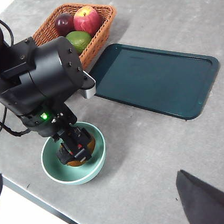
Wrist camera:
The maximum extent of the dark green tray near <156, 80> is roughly 26.9cm.
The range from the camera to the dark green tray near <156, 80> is 51.3cm.
